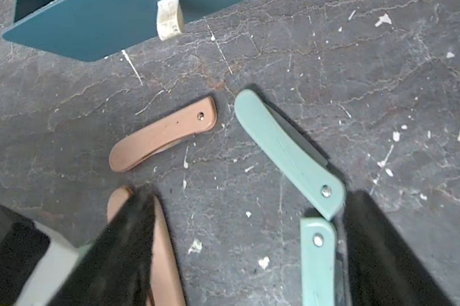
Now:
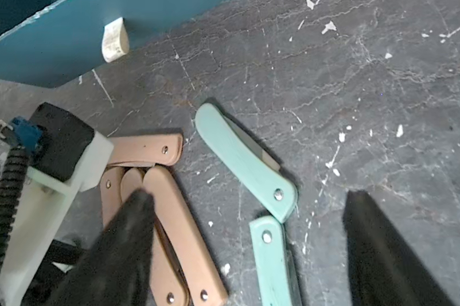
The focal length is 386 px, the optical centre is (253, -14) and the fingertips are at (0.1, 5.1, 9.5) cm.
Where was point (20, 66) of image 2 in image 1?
[62, 38]
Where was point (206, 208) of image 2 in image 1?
[243, 197]
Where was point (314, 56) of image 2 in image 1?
[366, 49]
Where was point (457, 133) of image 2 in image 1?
out of view
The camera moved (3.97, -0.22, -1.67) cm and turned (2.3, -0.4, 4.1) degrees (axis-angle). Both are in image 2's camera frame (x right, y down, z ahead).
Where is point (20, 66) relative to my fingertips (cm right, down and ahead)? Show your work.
In image 1: (62, 38)
Lens distortion: small
With the camera's turn undone = (62, 38) rotated by (-2.3, 0.4, -4.1) degrees = (69, 67)
Disparity in x = 69 - 20 = 49 px
Pixels from centre = 69 - 253 = -184 px
Depth = (focal length × move right - pixels from centre × move ahead) / disparity = (386 × 3.97 - (-184) × (-1.67)) / 49 = (1532.42 - 307.28) / 49 = 1225.14 / 49 = 25.0 cm
Right of the camera ≈ -15.1 cm
Down from the camera ≈ 4.8 cm
From the fingertips = (right, down, depth) - fingertips = (-15.1, 4.8, 25.0) - (0.1, 5.1, 9.5) = (-15.2, -0.3, 15.5) cm
Between the fingers? no
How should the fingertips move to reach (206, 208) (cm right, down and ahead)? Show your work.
In image 1: (243, 197)
Lens distortion: small
With the camera's turn undone = (243, 197) rotated by (-2.3, 0.4, -4.1) degrees = (262, 218)
Disparity in x = 262 - 206 = 56 px
Pixels from centre = 262 - 253 = 9 px
Depth = (focal length × move right - pixels from centre × move ahead) / disparity = (386 × 3.97 - 9 × (-1.67)) / 56 = (1532.42 - (-15.03)) / 56 = 1547.45 / 56 = 27.6 cm
Right of the camera ≈ -3.3 cm
Down from the camera ≈ 14.8 cm
From the fingertips = (right, down, depth) - fingertips = (-3.3, 14.8, 27.6) - (0.1, 5.1, 9.5) = (-3.4, 9.7, 18.1) cm
Between the fingers? no
